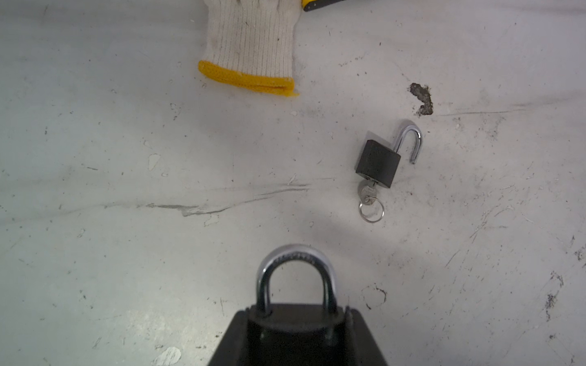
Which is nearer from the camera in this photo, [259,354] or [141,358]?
[259,354]

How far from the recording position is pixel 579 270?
30.4 centimetres

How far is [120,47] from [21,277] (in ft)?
0.494

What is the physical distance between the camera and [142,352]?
0.196 meters

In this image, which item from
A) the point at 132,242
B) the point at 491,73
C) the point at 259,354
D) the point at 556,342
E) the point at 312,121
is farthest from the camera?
the point at 556,342

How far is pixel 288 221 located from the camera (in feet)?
0.715

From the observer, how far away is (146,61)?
0.188 m

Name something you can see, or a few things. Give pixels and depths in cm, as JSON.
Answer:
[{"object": "table", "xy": [83, 184], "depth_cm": 18.3}, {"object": "padlock", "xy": [296, 357], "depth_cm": 8.1}]

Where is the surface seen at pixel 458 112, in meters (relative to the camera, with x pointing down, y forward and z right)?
(-0.062, 0.254, 0.156)

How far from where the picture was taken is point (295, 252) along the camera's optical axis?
89 mm

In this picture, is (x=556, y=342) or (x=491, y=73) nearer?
(x=491, y=73)

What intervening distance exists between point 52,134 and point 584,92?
495mm

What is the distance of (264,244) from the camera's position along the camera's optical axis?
21.4 centimetres

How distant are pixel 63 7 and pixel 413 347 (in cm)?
36.1

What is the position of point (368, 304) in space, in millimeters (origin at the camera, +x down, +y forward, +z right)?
(97, 239, 65)

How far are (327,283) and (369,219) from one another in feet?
0.510

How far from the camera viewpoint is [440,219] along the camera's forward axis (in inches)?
10.01

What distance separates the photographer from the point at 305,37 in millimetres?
215
